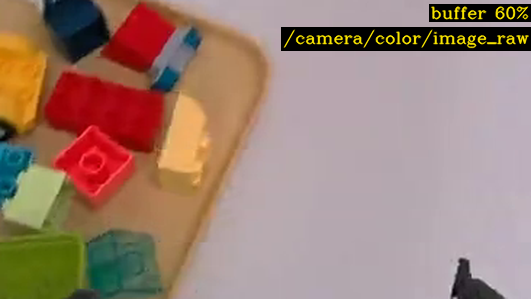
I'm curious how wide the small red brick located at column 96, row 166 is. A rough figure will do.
32 millimetres
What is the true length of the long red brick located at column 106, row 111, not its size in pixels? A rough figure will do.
67 millimetres
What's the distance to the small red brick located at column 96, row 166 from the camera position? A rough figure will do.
319 millimetres
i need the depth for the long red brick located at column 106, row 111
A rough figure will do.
329 millimetres
